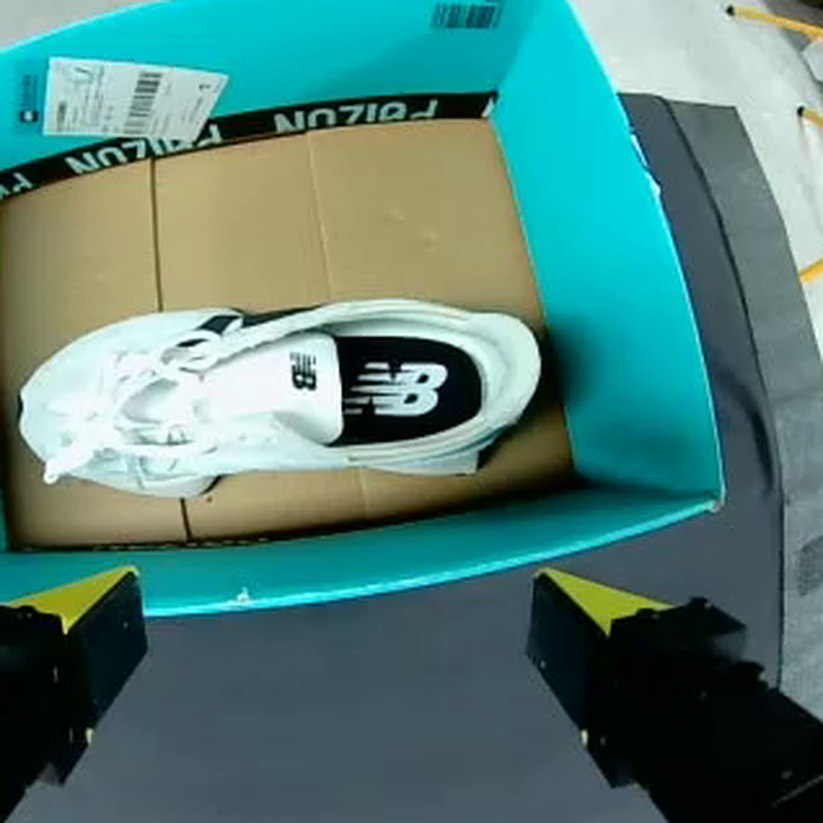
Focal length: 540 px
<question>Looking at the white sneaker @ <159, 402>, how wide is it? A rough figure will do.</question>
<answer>3 in</answer>
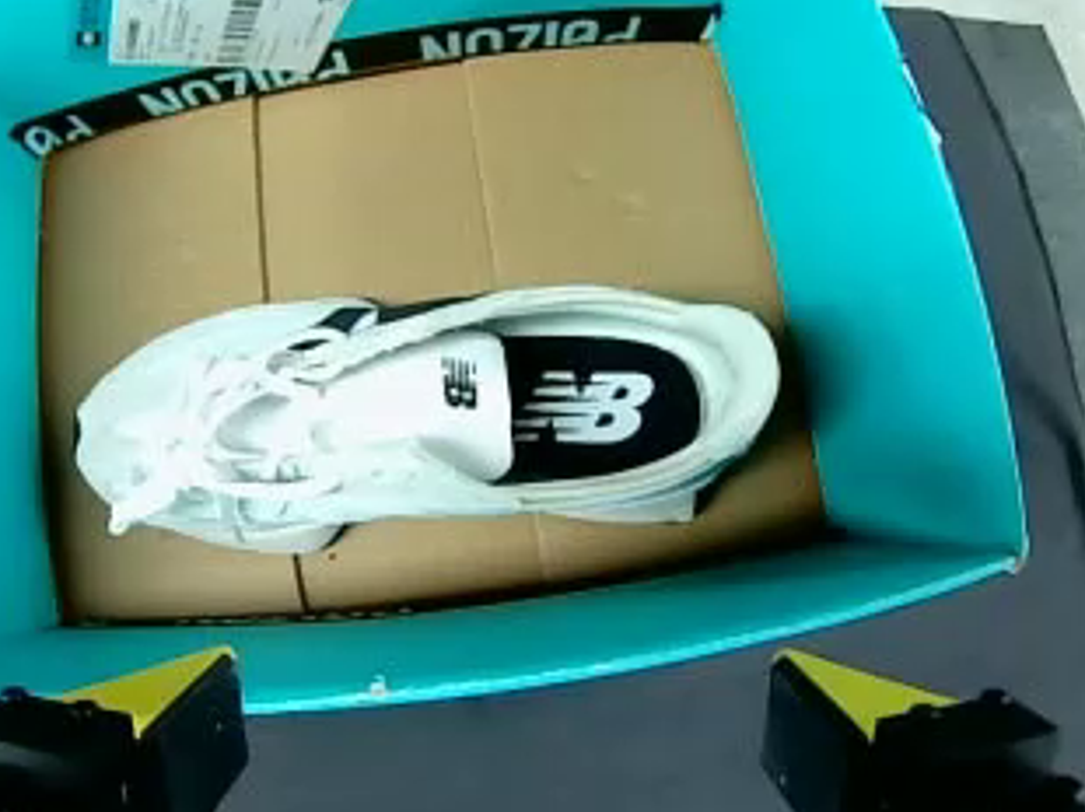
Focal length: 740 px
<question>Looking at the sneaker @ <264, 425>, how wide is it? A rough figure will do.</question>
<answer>3 in</answer>
